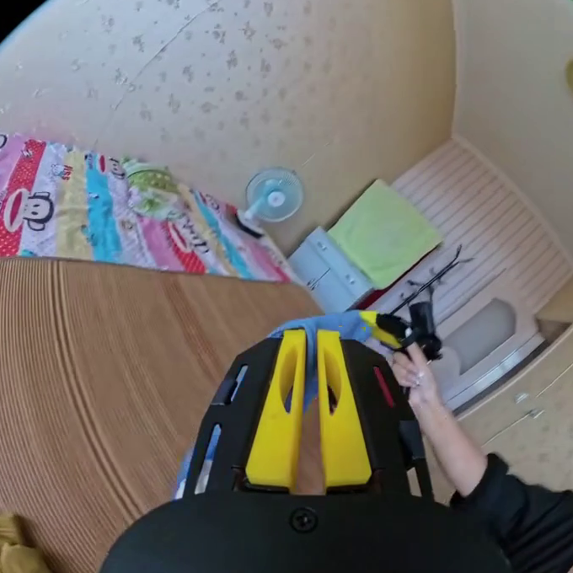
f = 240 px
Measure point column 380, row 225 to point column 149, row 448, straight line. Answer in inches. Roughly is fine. Just about 93 inches.
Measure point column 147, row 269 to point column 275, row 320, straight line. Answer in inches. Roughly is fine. Just about 19 inches.
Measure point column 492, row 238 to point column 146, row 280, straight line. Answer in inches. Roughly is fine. Just about 113 inches.
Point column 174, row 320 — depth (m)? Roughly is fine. The camera is 0.56 metres from point column 174, row 320.
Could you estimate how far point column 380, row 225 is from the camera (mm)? It's 2190 millimetres away.
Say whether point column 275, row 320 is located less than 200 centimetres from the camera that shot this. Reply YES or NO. YES.
